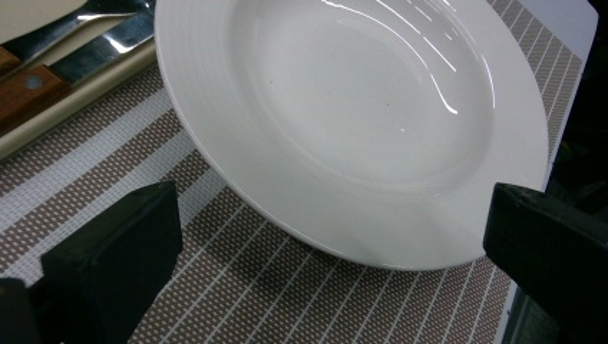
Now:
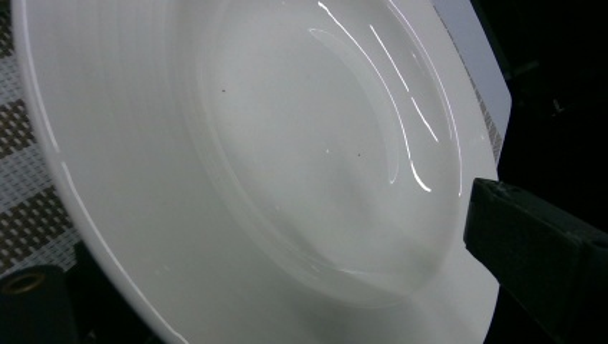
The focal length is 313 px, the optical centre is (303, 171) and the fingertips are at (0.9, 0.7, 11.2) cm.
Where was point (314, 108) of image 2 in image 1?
[343, 76]
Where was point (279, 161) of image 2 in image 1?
[321, 119]
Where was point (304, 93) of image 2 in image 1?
[334, 68]
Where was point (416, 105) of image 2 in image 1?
[436, 49]
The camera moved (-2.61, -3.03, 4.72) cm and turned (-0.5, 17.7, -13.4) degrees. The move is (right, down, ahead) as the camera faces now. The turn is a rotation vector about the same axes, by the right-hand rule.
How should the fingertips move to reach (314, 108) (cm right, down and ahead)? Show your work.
Same point in image 1: (343, 76)
Lens distortion: small
Corrected for the turn = (343, 76) rotated by (0.5, -17.7, 13.4) degrees = (268, 74)
Parallax in x = 268 − 314 = -46 px
Pixels from centre = 268 − 303 = -35 px
Depth = (focal length × move right − pixels from centre × move ahead) / parallax = (313 × (-2.61) − (-35) × 4.72) / (-46) = (-816.93 − (-165.2)) / (-46) = -651.73 / (-46) = 14.2 cm
Right of the camera = (x − centre x) × depth / focal length = (314 − 303) × 14.2 / 313 = 0.5 cm
Down from the camera = (y − centre y) × depth / focal length = (108 − 171) × 14.2 / 313 = -2.9 cm
Offset = (right, down, depth) − fingertips = (0.5, -2.9, 14.2) − (0.9, 0.7, 11.2) = (-0.4, -3.6, 3.0) cm
Between the fingers? no
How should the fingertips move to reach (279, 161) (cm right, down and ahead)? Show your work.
Same point in image 1: (321, 119)
Lens distortion: small
Corrected for the turn = (321, 119) rotated by (0.5, -17.7, 13.4) degrees = (236, 109)
Parallax in y = 109 − 161 = -52 px
Pixels from centre = 109 − 171 = -62 px
Depth = (focal length × move down − pixels from centre × move ahead) / parallax = (313 × (-3.03) − (-62) × 4.72) / (-52) = (-948.39 − (-292.64)) / (-52) = -655.75 / (-52) = 12.6 cm
Right of the camera = (x − centre x) × depth / focal length = (279 − 303) × 12.6 / 313 = -1.0 cm
Down from the camera = (y − centre y) × depth / focal length = (161 − 171) × 12.6 / 313 = -0.4 cm
Offset = (right, down, depth) − fingertips = (-1.0, -0.4, 12.6) − (0.9, 0.7, 11.2) = (-1.9, -1.1, 1.4) cm
Between the fingers? no
